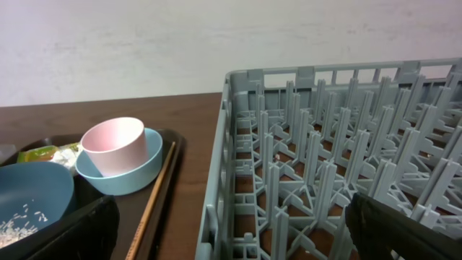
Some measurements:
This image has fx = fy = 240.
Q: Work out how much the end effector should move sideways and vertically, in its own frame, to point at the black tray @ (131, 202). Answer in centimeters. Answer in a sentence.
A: It's 13.0 cm left and 14.5 cm down.
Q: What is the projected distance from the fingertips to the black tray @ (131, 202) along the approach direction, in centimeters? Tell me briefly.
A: The black tray @ (131, 202): 16.7 cm.
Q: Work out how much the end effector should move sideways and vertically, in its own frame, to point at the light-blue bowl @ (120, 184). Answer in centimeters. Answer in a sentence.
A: You'd move 13.7 cm left and 11.5 cm down.
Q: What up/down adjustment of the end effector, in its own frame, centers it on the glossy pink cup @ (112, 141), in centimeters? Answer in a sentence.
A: It's 7.9 cm down in the gripper's frame.
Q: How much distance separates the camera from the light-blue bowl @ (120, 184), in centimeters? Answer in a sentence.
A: It's 29.4 cm away.
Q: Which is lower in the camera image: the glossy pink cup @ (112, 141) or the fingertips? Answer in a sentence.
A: In the camera image, the fingertips appear lower than the glossy pink cup @ (112, 141).
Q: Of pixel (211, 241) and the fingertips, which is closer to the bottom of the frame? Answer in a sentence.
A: Pixel (211, 241) is nearer the bottom of the frame than the fingertips.
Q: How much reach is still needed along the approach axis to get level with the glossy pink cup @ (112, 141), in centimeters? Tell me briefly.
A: 21.3 cm more.
